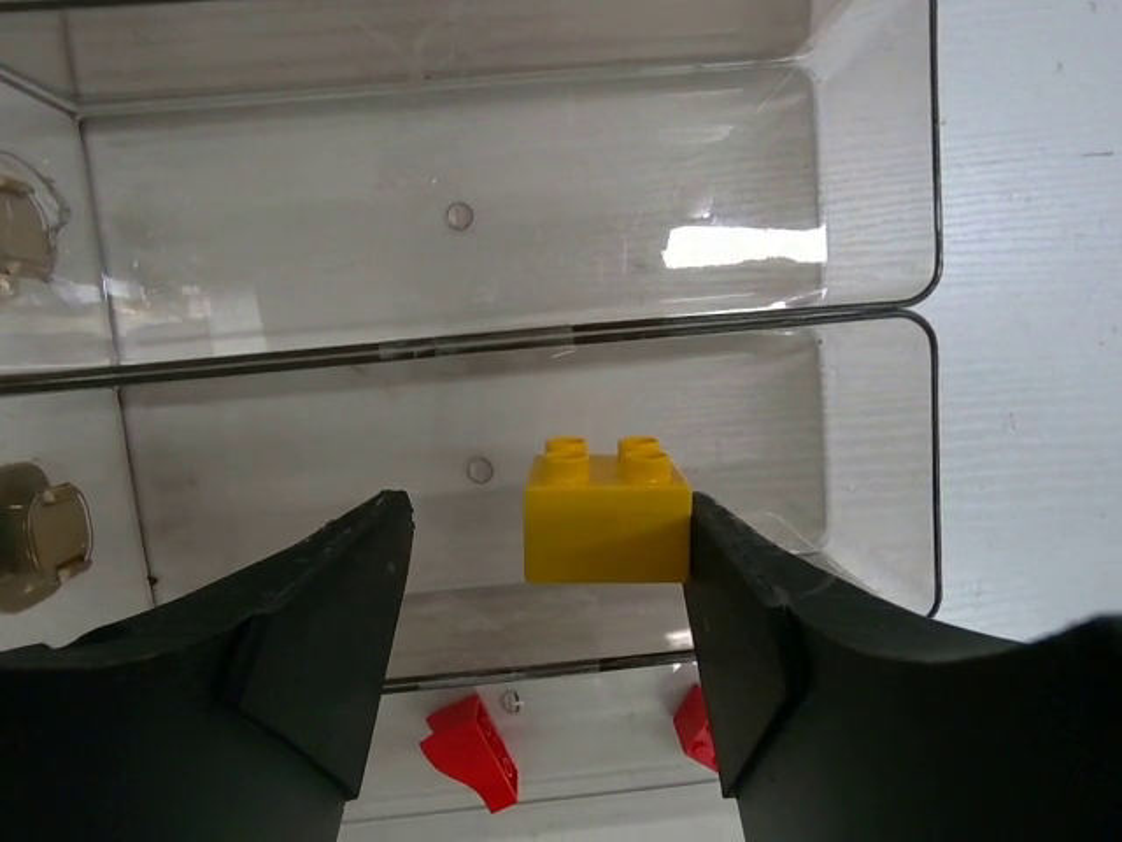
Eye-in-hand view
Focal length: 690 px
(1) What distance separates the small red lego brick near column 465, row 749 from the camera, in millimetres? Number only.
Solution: 211
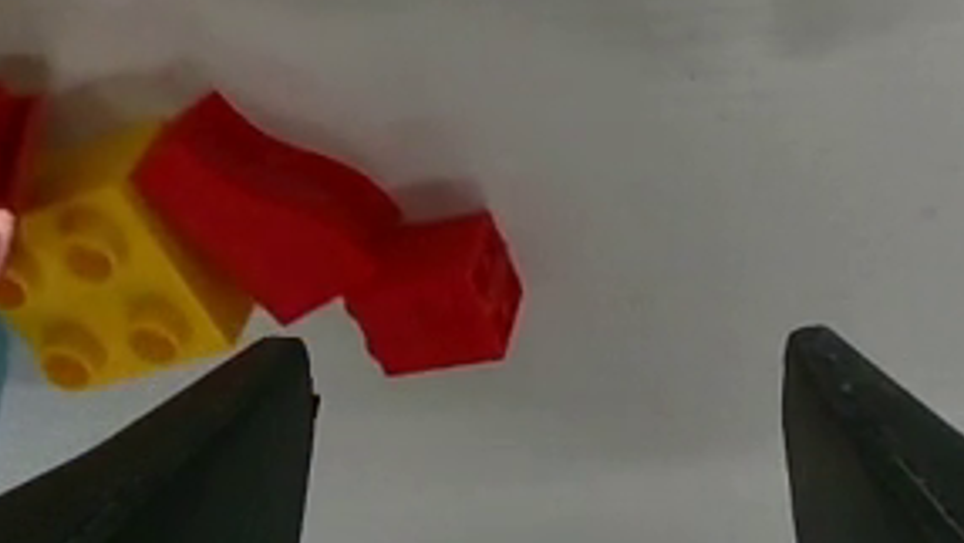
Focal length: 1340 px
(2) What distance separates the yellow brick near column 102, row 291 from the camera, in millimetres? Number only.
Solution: 190
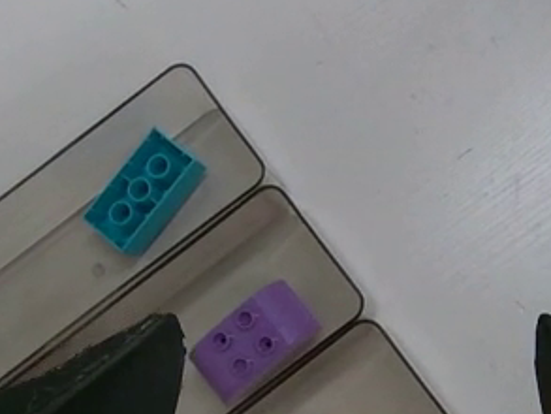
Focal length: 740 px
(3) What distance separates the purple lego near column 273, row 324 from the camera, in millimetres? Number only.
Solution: 357
